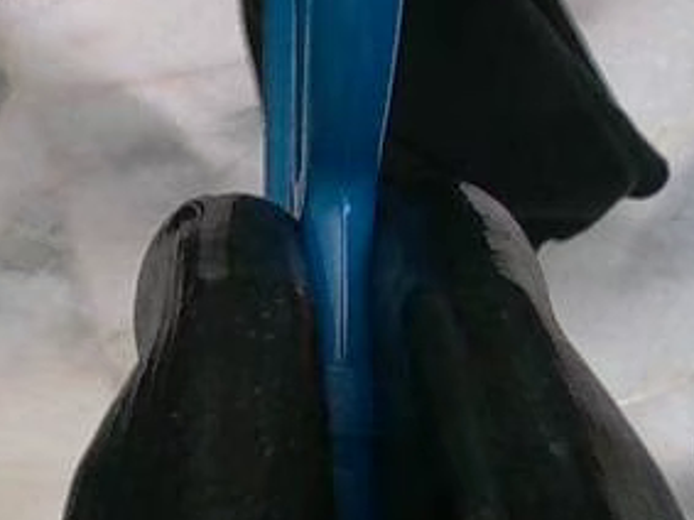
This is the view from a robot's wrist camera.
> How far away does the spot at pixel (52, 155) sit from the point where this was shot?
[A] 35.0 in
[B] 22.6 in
A
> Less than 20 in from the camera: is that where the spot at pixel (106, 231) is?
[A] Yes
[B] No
B
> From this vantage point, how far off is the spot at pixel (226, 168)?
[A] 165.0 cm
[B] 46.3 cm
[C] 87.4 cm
C
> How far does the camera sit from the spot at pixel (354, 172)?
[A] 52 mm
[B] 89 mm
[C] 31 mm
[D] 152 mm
B
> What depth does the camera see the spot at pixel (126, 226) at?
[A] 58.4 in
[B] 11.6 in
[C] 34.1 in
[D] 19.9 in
C
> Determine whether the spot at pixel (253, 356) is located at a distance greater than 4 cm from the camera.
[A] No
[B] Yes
B
